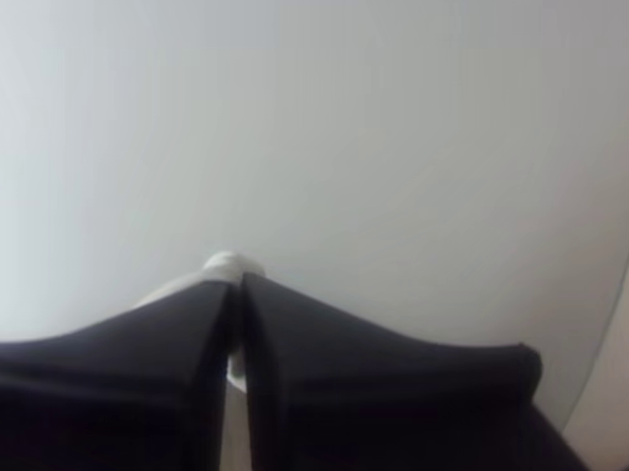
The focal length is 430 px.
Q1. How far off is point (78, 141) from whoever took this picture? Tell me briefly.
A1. It's 460 millimetres away.

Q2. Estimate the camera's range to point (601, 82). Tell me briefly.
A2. 497 millimetres, roughly.

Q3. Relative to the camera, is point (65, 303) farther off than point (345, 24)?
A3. yes

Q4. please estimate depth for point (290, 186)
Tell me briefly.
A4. That's 504 millimetres.

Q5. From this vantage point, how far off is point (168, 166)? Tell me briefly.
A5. Maybe 482 millimetres.

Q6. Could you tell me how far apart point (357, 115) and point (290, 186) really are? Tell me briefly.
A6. Roughly 115 millimetres in a straight line.

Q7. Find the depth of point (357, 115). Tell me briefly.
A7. About 482 millimetres from the camera.

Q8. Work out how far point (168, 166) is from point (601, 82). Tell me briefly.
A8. They're about 622 millimetres apart.

